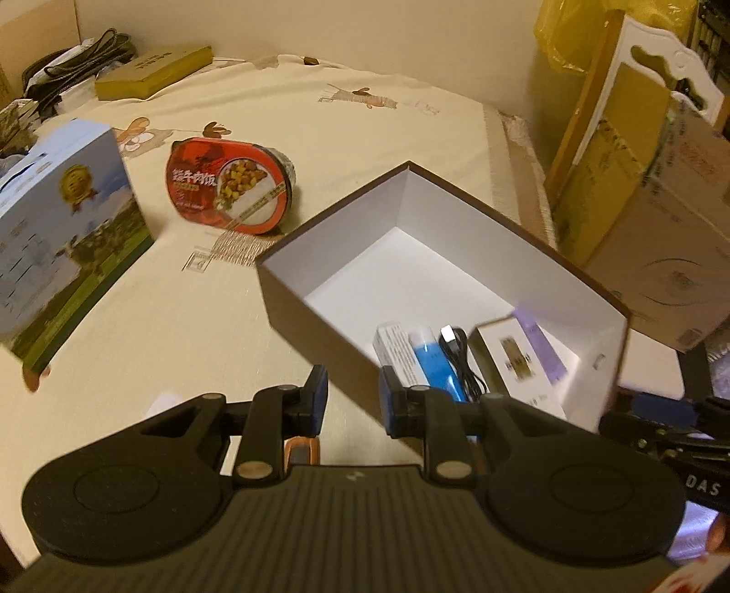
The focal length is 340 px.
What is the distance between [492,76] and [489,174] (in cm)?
45.8

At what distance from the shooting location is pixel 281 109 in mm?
731

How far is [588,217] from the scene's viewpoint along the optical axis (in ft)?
1.583

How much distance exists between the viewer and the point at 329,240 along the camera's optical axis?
385 mm

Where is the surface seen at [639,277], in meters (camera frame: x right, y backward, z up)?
(0.483, -0.425, 0.021)

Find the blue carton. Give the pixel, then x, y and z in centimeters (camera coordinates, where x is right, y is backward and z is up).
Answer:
(69, 256), at (-35.3, -31.0, 4.2)

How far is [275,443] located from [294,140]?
0.679 meters

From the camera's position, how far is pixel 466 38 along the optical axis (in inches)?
29.36

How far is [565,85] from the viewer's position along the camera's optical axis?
72.7 cm

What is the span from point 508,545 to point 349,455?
1.004ft

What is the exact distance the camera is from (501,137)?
0.743m

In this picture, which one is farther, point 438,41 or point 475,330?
point 438,41

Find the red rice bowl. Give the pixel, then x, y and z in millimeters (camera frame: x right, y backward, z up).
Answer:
[231, 187], at (-172, -439, 143)

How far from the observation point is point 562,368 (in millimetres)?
378

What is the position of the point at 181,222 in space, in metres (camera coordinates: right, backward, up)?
(-0.274, -0.485, 0.107)

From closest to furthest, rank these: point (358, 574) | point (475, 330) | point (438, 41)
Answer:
point (358, 574) < point (475, 330) < point (438, 41)

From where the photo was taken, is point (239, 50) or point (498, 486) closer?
point (498, 486)

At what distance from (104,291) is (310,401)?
1.452 ft

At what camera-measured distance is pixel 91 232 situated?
33.3 cm
